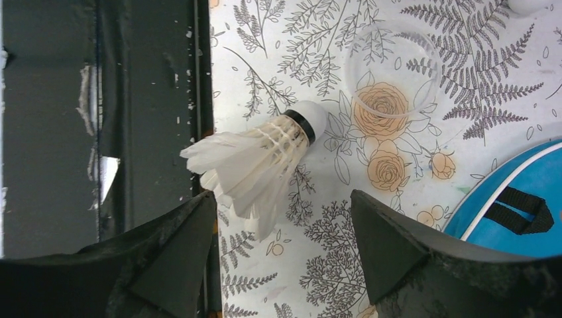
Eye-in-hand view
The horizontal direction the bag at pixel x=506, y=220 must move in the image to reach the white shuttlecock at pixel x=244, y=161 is left.
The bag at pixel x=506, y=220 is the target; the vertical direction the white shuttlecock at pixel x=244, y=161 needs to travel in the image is down.
